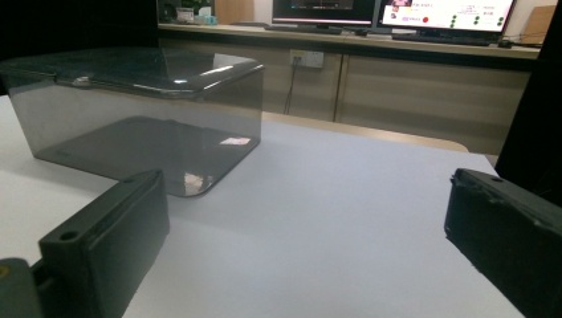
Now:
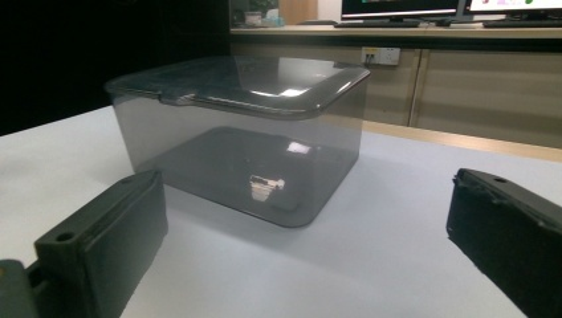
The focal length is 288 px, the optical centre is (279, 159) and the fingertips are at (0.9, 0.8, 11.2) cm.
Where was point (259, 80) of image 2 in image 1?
[156, 66]
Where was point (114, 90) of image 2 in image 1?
[5, 71]
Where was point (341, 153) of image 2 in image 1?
[243, 137]
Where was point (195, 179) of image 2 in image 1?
[100, 161]
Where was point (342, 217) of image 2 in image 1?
[236, 189]
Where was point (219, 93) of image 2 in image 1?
[114, 76]
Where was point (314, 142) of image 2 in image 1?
[214, 126]
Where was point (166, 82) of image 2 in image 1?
[63, 65]
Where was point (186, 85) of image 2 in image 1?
[83, 68]
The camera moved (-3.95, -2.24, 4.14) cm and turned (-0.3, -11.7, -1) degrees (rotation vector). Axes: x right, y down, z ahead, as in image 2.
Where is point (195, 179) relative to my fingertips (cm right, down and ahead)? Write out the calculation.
In image 1: (100, 161)
Lens distortion: small, but the point shifts too little to triangulate reliably
Depth ≈ 27.5 cm
Right of the camera = (x - centre x) × depth / focal length = (195 - 279) × 27.5 / 288 = -8.0 cm
Down from the camera = (y - centre y) × depth / focal length = (179 - 159) × 27.5 / 288 = 1.9 cm
From the fingertips = (right, down, depth) - fingertips = (-8.0, 1.9, 27.5) - (0.9, 0.8, 11.2) = (-8.9, 1.1, 16.3) cm
Between the fingers? no
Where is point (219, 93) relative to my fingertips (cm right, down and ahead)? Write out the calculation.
In image 1: (114, 76)
Lens distortion: small
Without the rotation = (114, 76) rotated by (0.3, 11.7, 1) degrees = (186, 80)
Parallax in x = 186 - 219 = -33 px
Pixels from centre = 186 - 279 = -93 px
Depth = (focal length × move right - pixels from centre × move ahead) / parallax = (288 × (-3.95) - (-93) × 4.14) / (-33) = (-1137.6 - (-385.02)) / (-33) = -752.58 / (-33) = 22.8 cm
Right of the camera = (x - centre x) × depth / focal length = (219 - 279) × 22.8 / 288 = -4.8 cm
Down from the camera = (y - centre y) × depth / focal length = (93 - 159) × 22.8 / 288 = -5.2 cm
From the fingertips = (right, down, depth) - fingertips = (-4.8, -5.2, 22.8) - (0.9, 0.8, 11.2) = (-5.7, -6.0, 11.6) cm
Between the fingers? no
